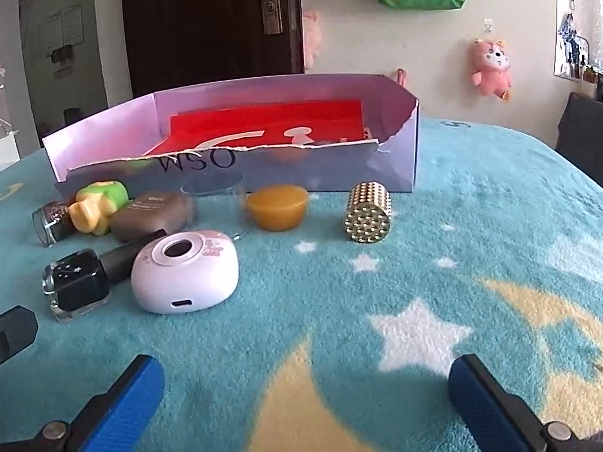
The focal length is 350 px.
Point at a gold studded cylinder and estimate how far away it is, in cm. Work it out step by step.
Position in the image: (368, 211)
Endpoints: (347, 210), (391, 215)
Size in pixels = √((391 − 347)² + (215 − 210)²) = 44 px
Real size ≈ 2.3 cm
Distance = focal length × real size ÷ size in pixels = 350 × 2.3 ÷ 44 = 18.3 cm
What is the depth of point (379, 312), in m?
0.141
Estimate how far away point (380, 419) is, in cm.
10.0
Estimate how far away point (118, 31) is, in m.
1.120
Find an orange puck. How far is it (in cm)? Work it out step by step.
Position in the image: (276, 205)
Endpoints: (244, 208), (307, 208)
Size in pixels = 307 − 244 = 63 px
Real size ≈ 3.7 cm
Distance = focal length × real size ÷ size in pixels = 350 × 3.7 ÷ 63 = 20.6 cm
